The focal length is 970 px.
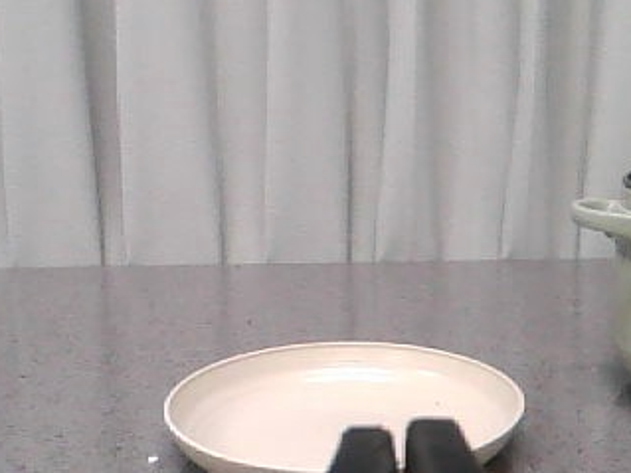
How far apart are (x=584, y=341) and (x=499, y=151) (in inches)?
12.65

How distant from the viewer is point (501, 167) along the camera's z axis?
1.009m

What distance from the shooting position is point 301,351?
0.633 metres

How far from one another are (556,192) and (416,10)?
24.2 centimetres

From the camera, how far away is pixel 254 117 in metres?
0.999

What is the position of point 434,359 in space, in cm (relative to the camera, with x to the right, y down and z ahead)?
(7.5, 7.8, 61.7)

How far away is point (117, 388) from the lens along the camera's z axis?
64.9 centimetres

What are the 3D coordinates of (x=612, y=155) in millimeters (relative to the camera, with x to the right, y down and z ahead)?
(307, -84, 997)

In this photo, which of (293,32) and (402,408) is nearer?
(402,408)

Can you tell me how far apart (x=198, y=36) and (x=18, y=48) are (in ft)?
0.555

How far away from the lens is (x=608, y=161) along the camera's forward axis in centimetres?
99.9

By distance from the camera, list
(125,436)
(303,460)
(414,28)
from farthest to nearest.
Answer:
(414,28)
(125,436)
(303,460)

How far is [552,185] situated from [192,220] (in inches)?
14.78

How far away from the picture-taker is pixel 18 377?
2.240ft

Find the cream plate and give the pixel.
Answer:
(343, 412)

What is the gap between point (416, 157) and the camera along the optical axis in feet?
3.245

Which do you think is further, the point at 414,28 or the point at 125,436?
the point at 414,28

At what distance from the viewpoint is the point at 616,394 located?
24.24 inches
